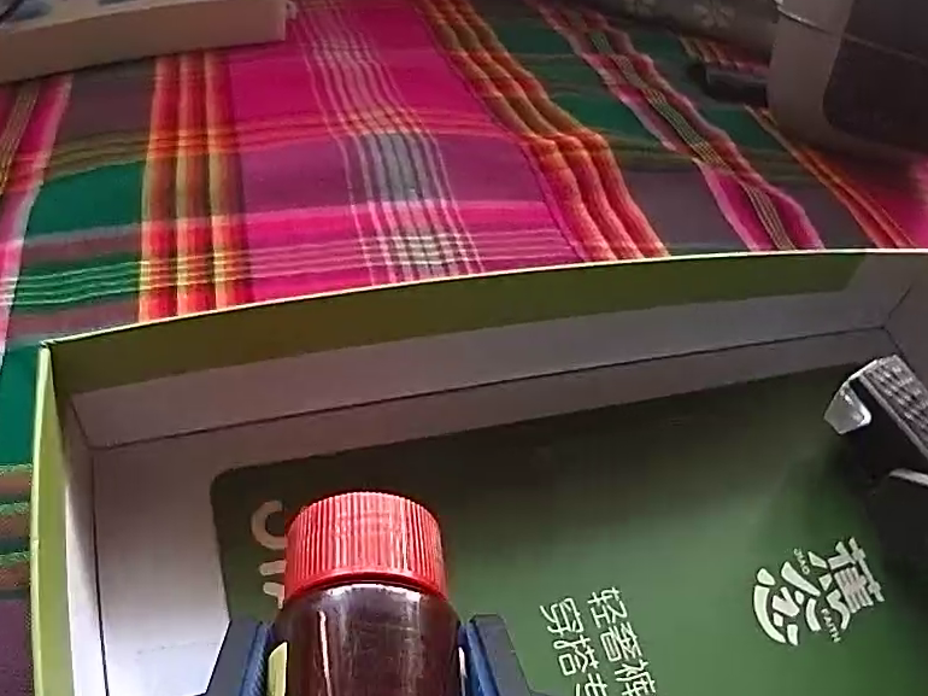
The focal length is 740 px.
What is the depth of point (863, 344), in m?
0.19
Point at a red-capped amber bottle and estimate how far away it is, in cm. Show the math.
Position in the image: (368, 690)
Opposite edges: (285, 680), (462, 680)
Size in the image = 462 − 285 = 177 px
Actual size ≈ 2.5 cm
Distance from the camera = focal length × actual size ÷ size in the image = 740 × 2.5 ÷ 177 = 10.5 cm
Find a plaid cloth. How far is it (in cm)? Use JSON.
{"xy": [362, 170], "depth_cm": 22.3}
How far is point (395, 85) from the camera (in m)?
0.27
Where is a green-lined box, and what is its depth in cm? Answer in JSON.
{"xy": [74, 543], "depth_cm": 12.7}
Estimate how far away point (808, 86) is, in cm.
25.3
